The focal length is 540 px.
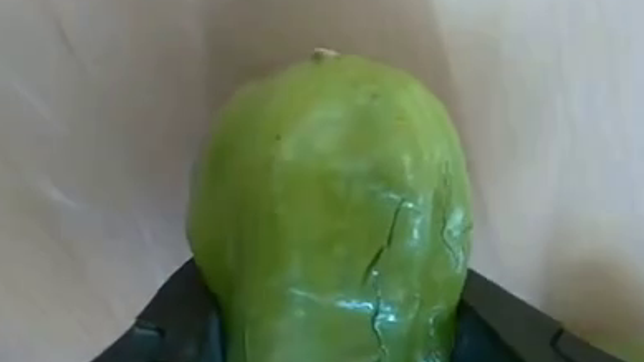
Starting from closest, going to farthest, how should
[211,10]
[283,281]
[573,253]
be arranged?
[283,281] < [211,10] < [573,253]

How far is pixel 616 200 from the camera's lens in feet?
0.398

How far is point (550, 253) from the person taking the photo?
0.127m

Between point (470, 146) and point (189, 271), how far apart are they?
63 millimetres

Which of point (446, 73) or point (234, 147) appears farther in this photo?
point (446, 73)

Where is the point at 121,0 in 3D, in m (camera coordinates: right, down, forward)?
(-0.039, -0.035, 0.103)

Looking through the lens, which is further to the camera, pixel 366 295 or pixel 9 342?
pixel 9 342

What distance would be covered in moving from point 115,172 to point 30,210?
0.95 inches

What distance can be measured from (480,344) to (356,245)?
0.022 m

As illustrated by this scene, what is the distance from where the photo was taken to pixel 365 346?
83 mm

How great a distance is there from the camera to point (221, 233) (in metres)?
0.084

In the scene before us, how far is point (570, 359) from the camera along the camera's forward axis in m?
0.066

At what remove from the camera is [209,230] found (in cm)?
8.6

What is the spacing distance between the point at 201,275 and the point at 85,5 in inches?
2.29

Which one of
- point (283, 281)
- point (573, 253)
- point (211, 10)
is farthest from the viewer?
point (573, 253)

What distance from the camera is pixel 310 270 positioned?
80 mm

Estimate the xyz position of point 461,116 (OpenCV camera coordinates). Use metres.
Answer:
(0.028, -0.013, 0.113)

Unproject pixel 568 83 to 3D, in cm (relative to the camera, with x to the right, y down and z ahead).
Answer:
(4.9, -1.9, 11.1)

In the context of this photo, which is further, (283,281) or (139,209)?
(139,209)

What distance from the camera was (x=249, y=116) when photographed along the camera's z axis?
84mm

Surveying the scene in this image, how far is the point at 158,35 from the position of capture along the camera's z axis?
0.106m

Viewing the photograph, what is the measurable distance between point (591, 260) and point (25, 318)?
14.1 cm
